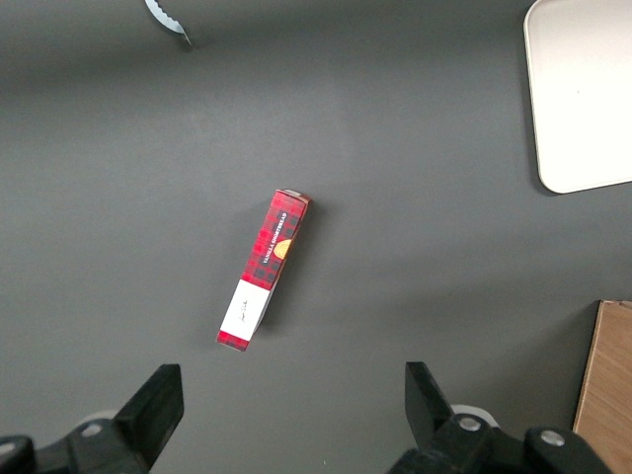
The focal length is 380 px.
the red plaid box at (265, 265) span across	43 millimeters
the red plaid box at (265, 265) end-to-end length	221 millimeters
